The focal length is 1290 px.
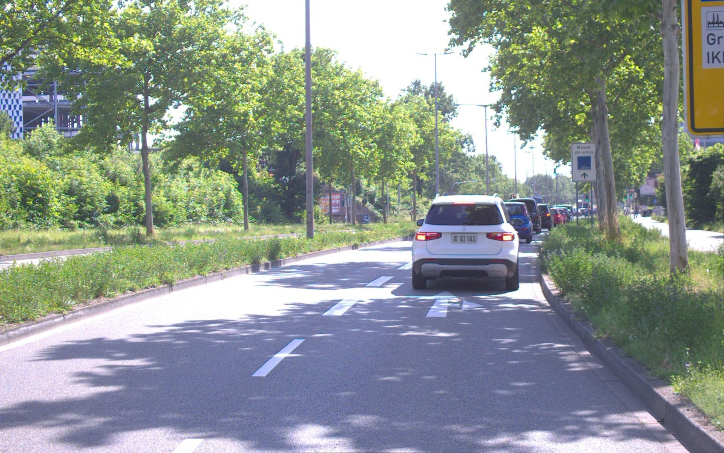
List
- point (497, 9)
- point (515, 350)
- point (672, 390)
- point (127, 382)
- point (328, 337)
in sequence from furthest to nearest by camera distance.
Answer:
point (497, 9) > point (328, 337) > point (515, 350) > point (127, 382) > point (672, 390)

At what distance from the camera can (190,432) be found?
8.67 meters

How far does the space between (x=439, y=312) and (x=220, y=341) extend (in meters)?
4.57

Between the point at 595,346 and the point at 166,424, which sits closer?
the point at 166,424

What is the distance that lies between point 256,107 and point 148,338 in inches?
1521

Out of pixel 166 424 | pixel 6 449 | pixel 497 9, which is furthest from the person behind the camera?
pixel 497 9

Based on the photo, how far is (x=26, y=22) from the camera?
35.2m

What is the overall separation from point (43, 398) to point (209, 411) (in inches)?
58.9

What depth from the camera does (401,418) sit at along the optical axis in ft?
30.4

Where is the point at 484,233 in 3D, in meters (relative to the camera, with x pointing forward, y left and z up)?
(21.18, -2.04, -0.18)

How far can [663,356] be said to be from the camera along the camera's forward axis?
1101 cm

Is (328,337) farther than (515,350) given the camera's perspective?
Yes

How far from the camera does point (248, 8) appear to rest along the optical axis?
173 ft

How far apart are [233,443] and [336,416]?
1.34 m

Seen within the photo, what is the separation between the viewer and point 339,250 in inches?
1483

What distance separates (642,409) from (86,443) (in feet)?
13.8

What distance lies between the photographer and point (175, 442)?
8.35 metres

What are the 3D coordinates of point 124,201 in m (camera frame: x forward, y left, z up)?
(78.46, 14.27, 1.23)

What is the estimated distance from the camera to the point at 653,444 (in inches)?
332

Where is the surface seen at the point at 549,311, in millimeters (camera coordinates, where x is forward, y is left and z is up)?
(18631, -2738, -1276)

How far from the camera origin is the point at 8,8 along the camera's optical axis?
33833 mm

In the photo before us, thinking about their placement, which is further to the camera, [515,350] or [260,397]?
[515,350]

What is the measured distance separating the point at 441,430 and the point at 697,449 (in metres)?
1.71
